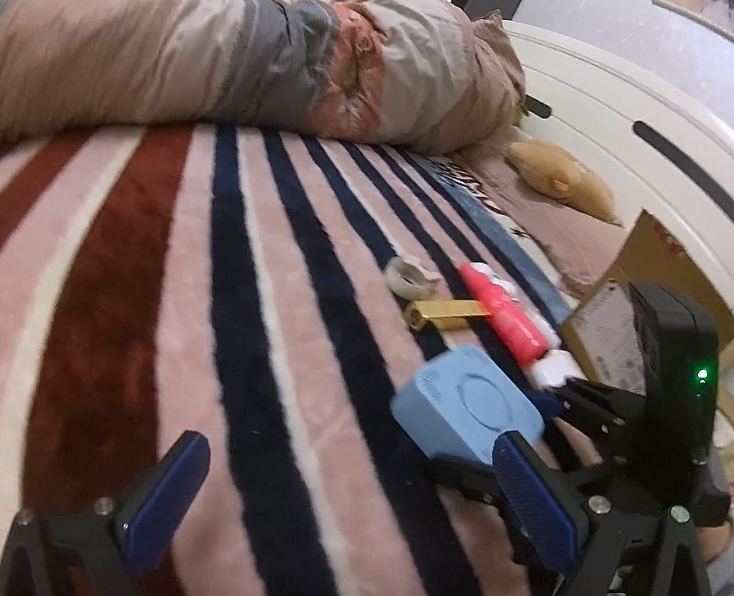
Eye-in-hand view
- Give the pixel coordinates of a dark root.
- I can't spot any dark root.
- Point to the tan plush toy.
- (567, 178)
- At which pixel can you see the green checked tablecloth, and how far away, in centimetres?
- I can't find the green checked tablecloth in this picture.
